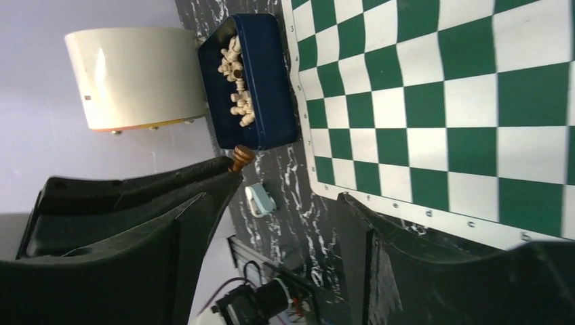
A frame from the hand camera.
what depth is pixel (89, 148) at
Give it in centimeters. ~67.5 centimeters
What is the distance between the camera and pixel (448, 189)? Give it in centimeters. ~24.8 centimeters
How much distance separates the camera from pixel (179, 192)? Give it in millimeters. ~195 millimeters
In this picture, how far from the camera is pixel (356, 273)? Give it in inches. ~4.3 inches
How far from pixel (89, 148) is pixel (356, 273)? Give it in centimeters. ~75.1 centimeters
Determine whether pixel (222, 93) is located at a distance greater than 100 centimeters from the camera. No
